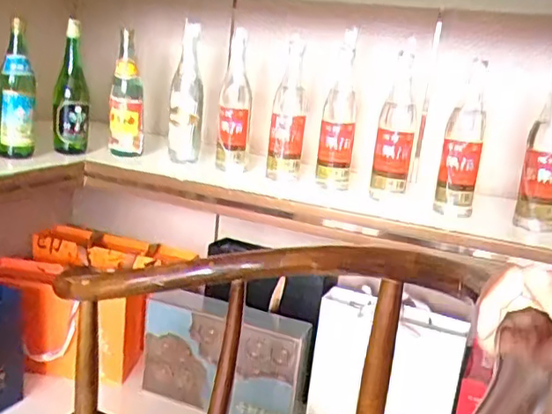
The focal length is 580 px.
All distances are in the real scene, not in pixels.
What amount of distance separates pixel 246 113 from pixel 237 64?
97 millimetres

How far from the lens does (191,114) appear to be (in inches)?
46.16

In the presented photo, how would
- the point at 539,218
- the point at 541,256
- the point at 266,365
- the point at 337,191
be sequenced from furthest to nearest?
the point at 266,365 → the point at 337,191 → the point at 539,218 → the point at 541,256

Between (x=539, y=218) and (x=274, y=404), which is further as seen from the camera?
(x=274, y=404)

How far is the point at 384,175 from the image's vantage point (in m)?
1.05

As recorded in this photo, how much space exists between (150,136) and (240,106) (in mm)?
473

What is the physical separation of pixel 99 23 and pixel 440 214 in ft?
3.24

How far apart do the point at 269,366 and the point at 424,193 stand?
1.586 ft

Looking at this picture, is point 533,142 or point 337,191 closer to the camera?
point 533,142

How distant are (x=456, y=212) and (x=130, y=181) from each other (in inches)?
24.69

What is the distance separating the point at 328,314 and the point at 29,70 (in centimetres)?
74.2

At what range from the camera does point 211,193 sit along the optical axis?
3.569ft

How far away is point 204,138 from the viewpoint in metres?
1.20

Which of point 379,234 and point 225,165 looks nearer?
point 379,234

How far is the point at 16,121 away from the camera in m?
1.07

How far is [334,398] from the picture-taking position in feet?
4.01

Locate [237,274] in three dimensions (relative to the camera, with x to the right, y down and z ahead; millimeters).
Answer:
(-48, 84, 730)

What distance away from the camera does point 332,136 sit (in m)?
1.11

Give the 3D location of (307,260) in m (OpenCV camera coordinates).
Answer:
(0.036, 0.061, 0.664)

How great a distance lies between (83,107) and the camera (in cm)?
115.6

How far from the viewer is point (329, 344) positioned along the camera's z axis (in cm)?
120.5

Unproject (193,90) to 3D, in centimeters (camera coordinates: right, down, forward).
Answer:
(-16.4, -23.1, 115.7)

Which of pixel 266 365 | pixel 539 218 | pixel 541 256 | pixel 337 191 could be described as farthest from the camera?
pixel 266 365
